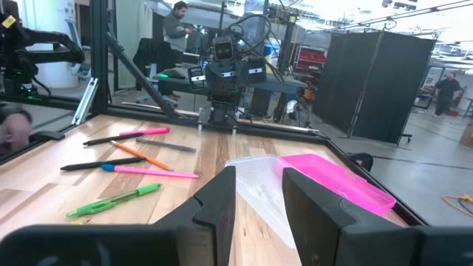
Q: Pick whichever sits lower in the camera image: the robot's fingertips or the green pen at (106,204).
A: the green pen at (106,204)
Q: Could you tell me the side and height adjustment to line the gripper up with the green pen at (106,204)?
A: left by 20.1 cm, down by 16.1 cm
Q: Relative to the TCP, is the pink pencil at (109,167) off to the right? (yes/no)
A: no
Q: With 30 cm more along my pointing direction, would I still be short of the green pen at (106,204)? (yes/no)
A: no
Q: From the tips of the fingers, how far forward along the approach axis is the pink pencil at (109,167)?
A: 29.4 cm
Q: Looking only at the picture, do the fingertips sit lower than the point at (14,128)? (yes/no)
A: yes
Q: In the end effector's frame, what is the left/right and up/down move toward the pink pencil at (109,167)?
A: left by 24.6 cm, down by 15.4 cm
